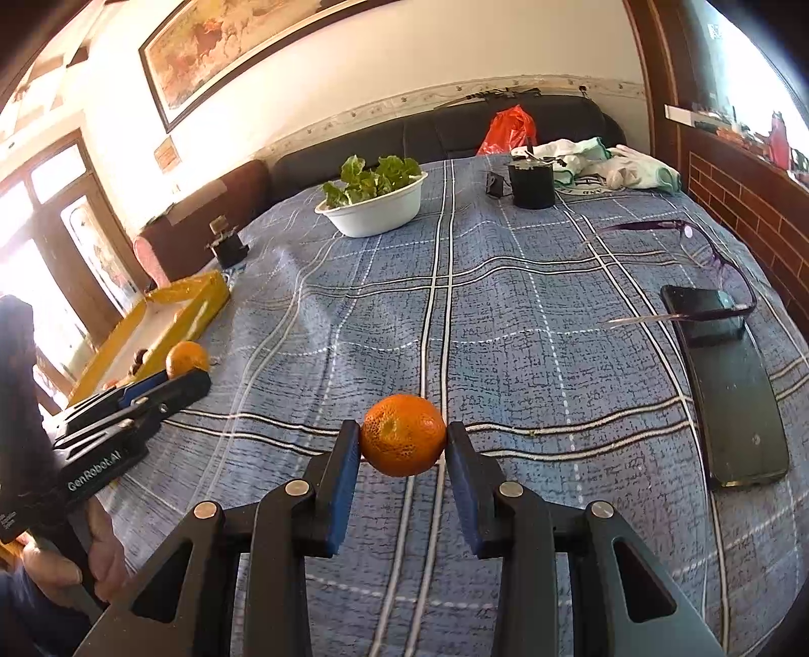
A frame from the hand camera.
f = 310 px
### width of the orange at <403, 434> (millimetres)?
It's about 32 mm across.

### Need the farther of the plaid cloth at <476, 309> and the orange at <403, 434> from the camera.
the plaid cloth

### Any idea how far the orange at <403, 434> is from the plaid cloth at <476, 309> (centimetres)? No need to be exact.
Roughly 14 cm.

